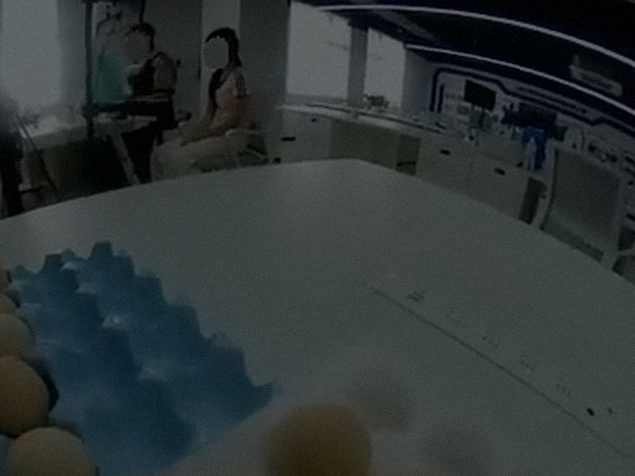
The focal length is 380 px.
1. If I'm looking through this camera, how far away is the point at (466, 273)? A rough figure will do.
0.43 m
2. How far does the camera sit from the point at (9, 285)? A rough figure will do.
0.21 m
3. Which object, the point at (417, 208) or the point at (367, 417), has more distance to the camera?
The point at (417, 208)
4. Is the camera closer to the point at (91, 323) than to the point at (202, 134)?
Yes
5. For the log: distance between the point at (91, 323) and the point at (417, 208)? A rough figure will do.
0.57 m
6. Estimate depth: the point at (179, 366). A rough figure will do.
0.19 m
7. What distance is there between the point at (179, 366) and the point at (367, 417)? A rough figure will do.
0.10 m
